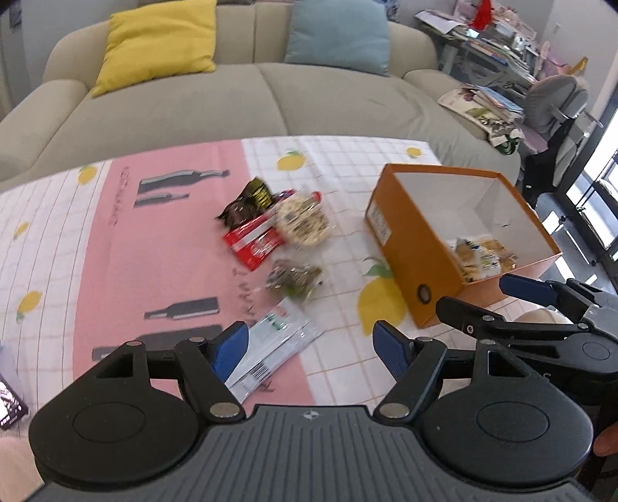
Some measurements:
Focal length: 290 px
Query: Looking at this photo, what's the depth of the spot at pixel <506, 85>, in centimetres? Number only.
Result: 101.5
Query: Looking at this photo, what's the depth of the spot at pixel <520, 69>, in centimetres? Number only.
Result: 83.3
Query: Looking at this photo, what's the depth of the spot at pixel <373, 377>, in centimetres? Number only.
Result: 32.2
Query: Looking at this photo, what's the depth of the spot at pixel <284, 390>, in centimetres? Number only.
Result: 29.6
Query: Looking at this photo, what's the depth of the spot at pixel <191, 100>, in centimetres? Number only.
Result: 65.8
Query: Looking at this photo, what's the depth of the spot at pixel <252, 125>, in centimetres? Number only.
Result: 63.2
